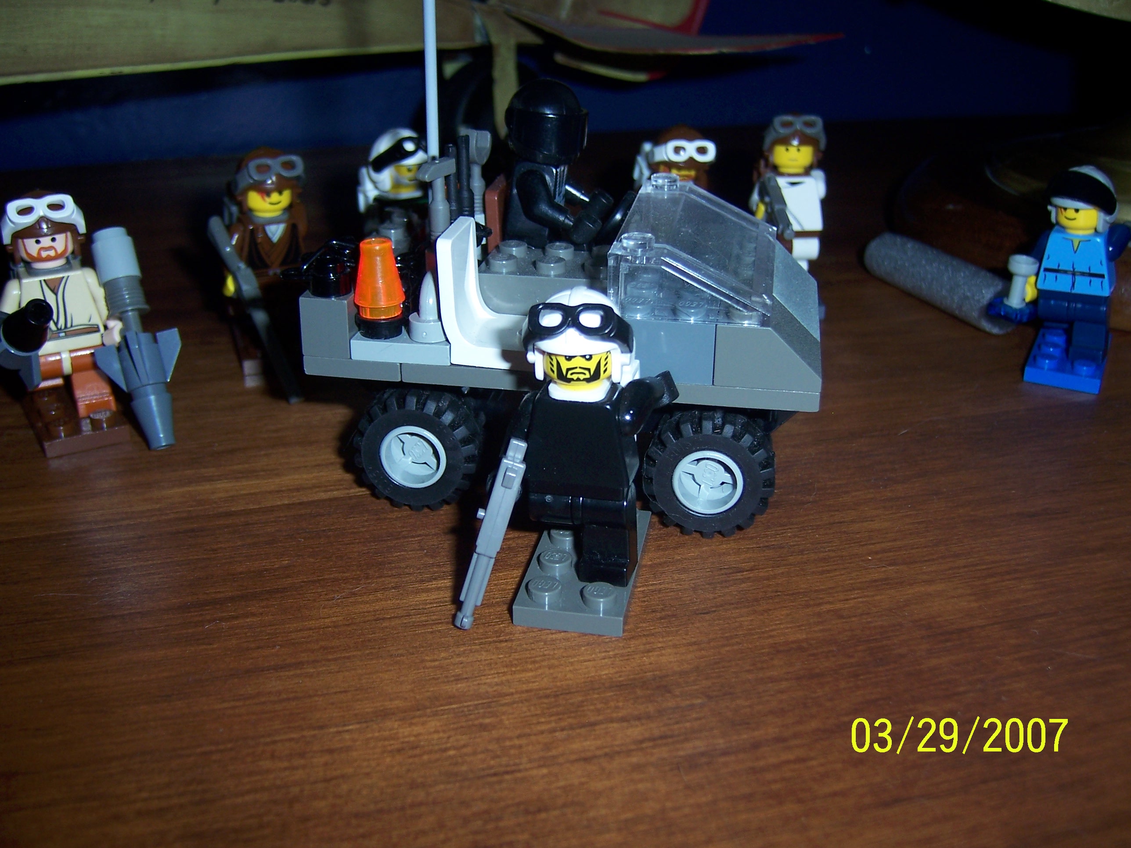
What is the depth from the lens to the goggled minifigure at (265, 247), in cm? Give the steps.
Edge pixels: (262, 146), (262, 382)
Physical size parallel to the image plane ≈ 5.3 cm
Size in pixels = 382 − 146 = 236 px
Focal length ≈ 1180 px
Distance = focal length × physical size ÷ size in pixels = 1180 × 5.3 ÷ 236 = 26.5 cm
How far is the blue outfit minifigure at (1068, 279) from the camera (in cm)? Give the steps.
Edge pixels: (1088, 164), (1042, 384)
Physical size parallel to the image plane ≈ 5.0 cm
Size in pixels = √((1088 − 1042)² + (384 − 164)²) = 225 px
Distance = focal length × physical size ÷ size in pixels = 1180 × 5.0 ÷ 225 = 26.2 cm
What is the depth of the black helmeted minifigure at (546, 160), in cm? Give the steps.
Edge pixels: (545, 79), (544, 246)
Physical size parallel to the image plane ≈ 3.0 cm
Size in pixels = √((545 − 544)² + (246 − 79)²) = 167 px
Distance = focal length × physical size ÷ size in pixels = 1180 × 3.0 ÷ 167 = 21.2 cm
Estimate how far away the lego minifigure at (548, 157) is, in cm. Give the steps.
Edge pixels: (545, 79), (543, 246)
Physical size parallel to the image plane ≈ 2.9 cm
Size in pixels = √((545 − 543)² + (246 − 79)²) = 167 px
Distance = focal length × physical size ÷ size in pixels = 1180 × 2.9 ÷ 167 = 20.5 cm
